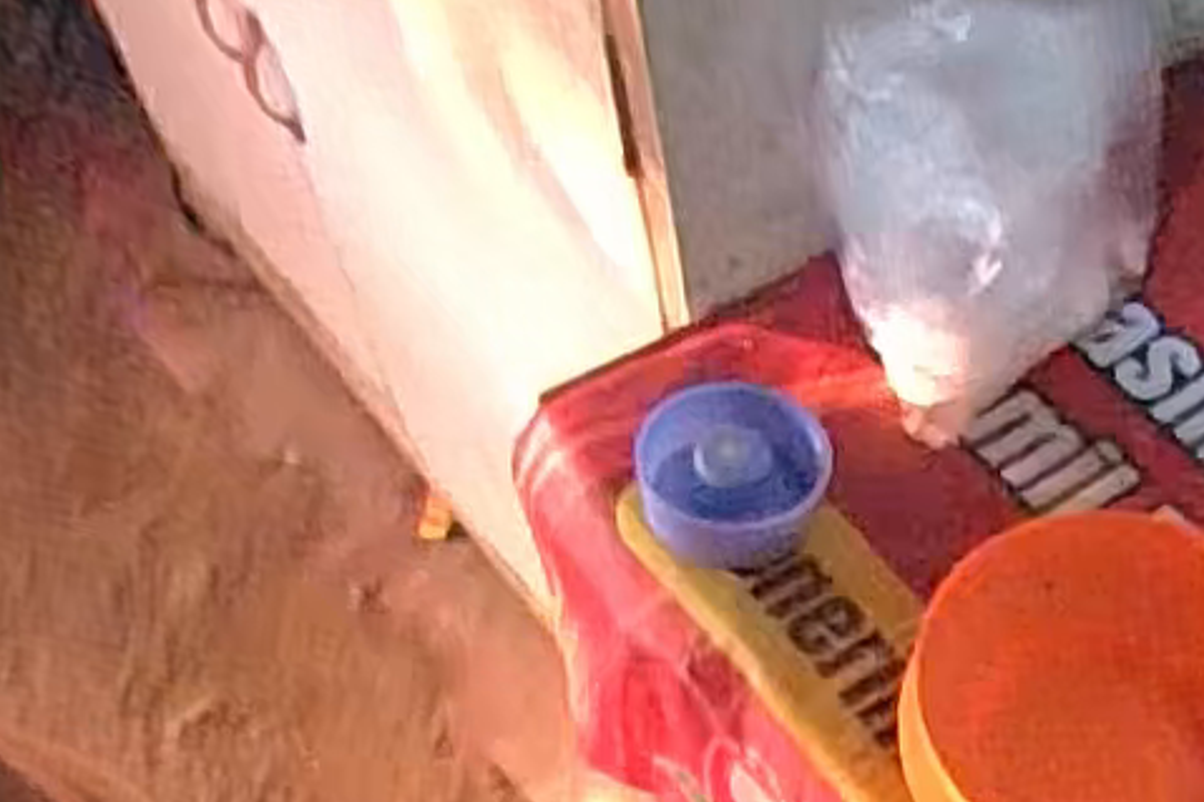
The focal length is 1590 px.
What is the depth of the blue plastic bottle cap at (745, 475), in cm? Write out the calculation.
Edge pixels: (633, 475), (833, 475)
Physical size ~ 8.0 cm
Size in the image = 833 - 633 = 200 px
Distance from the camera = focal length * physical size / size in the image = 1590 * 8.0 / 200 = 63.6 cm
